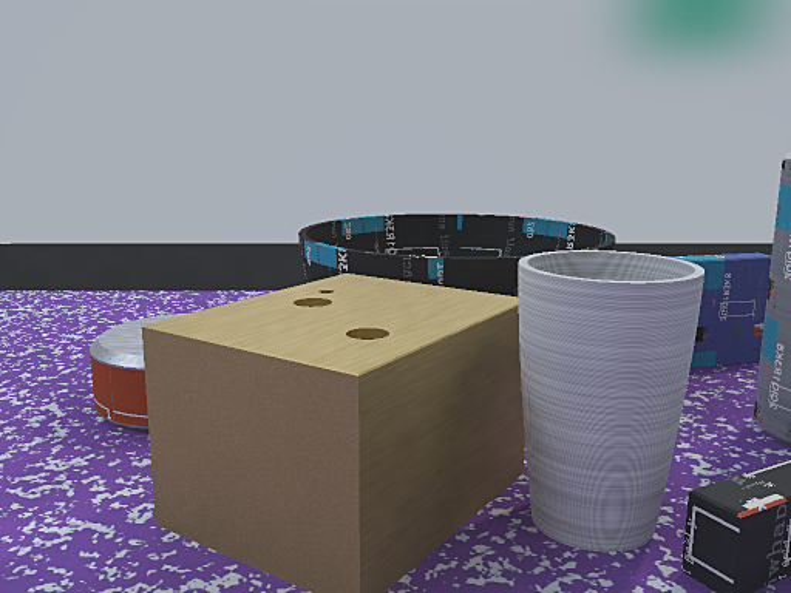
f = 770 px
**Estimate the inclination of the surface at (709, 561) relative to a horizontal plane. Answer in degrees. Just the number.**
90

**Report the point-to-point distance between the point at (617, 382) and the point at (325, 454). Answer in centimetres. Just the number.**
8.7

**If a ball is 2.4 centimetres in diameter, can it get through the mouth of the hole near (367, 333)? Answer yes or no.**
no

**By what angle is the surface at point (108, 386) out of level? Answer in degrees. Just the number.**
90

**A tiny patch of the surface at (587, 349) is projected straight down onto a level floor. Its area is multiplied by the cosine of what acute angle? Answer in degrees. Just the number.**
87

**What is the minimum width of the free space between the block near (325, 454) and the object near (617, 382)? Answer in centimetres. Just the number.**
0.7

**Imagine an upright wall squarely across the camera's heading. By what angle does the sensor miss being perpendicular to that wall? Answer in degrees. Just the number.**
77

